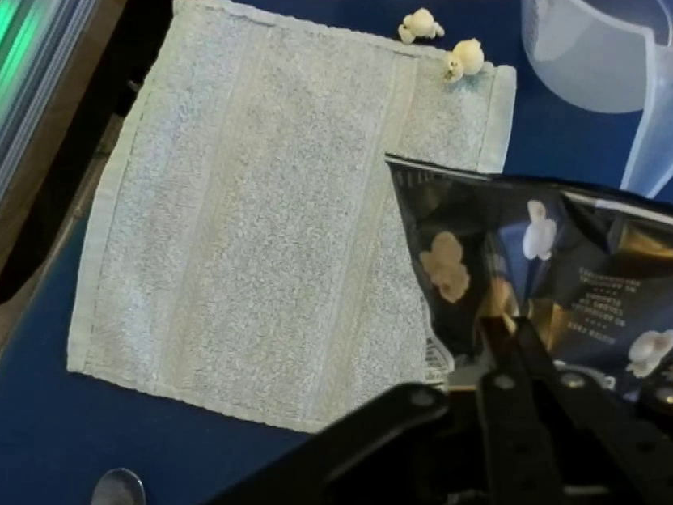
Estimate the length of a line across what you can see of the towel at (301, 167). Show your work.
Real span ≈ 23.5 cm
Endpoints: (239, 418), (337, 28)
Apparent span = √((337 - 239)² + (418 - 28)²) = 402 px
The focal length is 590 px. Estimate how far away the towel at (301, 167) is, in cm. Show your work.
Depth = focal length · real span / apparent span = 590 · 23.5 / 402 = 34.5 cm
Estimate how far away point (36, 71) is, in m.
0.422
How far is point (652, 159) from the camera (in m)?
0.268
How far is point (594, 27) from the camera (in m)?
0.244
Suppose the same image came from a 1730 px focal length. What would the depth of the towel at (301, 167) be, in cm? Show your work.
Depth = focal length · real span / apparent span = 1730 · 23.5 / 402 = 101.1 cm
